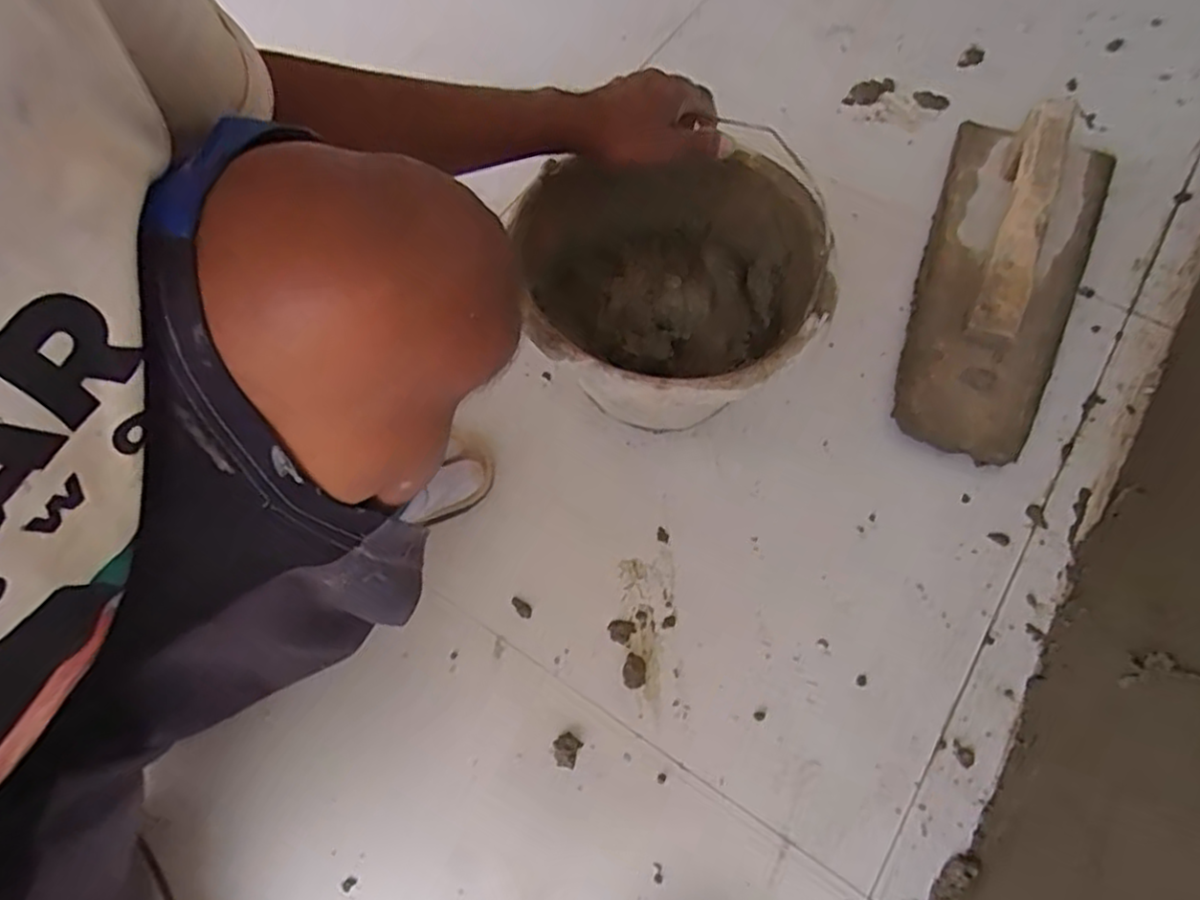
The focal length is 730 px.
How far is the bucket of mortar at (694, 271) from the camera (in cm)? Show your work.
Edges: (524, 285), (835, 285)
Physical size ≈ 26.6 cm
Apparent size = 835 − 524 = 311 px
Depth = focal length × physical size ÷ apparent size = 730 × 26.6 ÷ 311 = 62.4 cm
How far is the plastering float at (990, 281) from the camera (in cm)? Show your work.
Edges: (1050, 99), (949, 452)
Physical size ≈ 34.8 cm
Apparent size = √((1050 − 949)² + (452 − 99)²) = 367 px
Depth = focal length × physical size ÷ apparent size = 730 × 34.8 ÷ 367 = 69.2 cm
